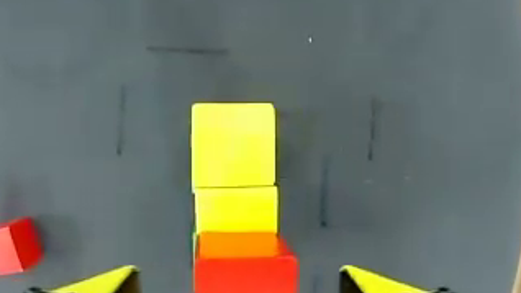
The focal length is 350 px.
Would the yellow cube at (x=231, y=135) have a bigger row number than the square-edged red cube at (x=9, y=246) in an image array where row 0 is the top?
no
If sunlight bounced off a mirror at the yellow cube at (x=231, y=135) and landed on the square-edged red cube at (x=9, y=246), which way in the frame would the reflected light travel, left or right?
left
